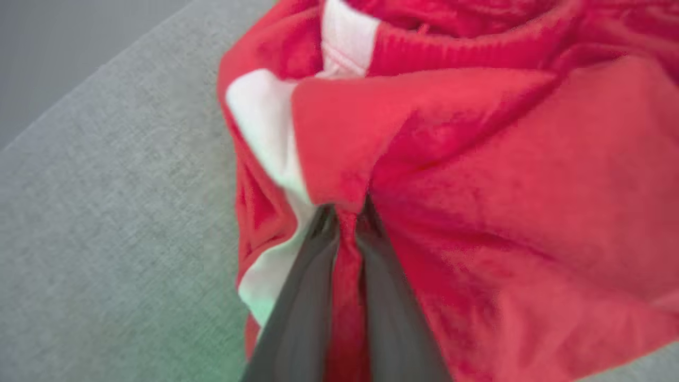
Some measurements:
Q1. Estimate how far from the lens the surface at (52, 198) is.
A1. 4.2 inches.

Q2. I'd like to know the distance between the surface at (52, 198) and the surface at (51, 245).
A2. 0.8 inches.

Q3. Where along the depth axis is the surface at (58, 176), counting from the camera?
A3. 4.3 inches.

Q4. Is the surface at (51, 245) less than 2 inches away from where the picture was taken?
A4. Nope.

